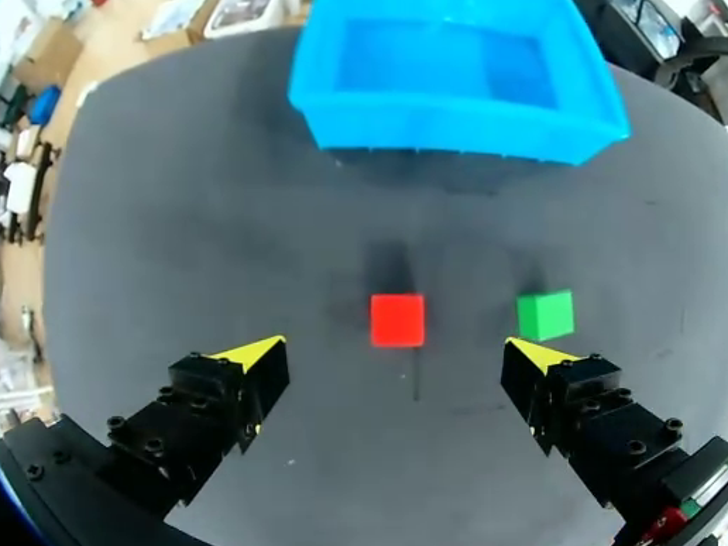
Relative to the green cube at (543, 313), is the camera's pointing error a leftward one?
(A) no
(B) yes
(B) yes

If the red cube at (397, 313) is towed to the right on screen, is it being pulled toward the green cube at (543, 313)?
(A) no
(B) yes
(B) yes

